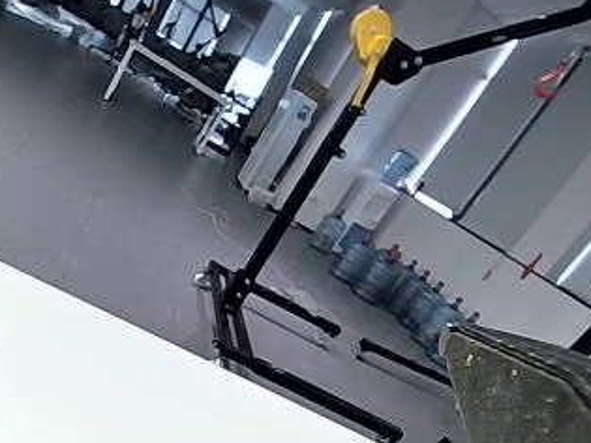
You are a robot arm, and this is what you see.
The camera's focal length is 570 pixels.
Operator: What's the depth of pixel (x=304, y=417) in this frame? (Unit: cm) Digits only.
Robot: 49.1
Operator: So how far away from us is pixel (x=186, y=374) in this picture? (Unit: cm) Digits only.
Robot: 43.5
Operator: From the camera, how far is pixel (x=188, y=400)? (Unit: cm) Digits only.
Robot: 40.3
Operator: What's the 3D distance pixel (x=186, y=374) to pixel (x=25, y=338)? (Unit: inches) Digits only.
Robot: 5.2
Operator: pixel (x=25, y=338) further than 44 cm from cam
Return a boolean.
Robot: False
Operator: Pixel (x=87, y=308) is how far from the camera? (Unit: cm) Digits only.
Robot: 43.0
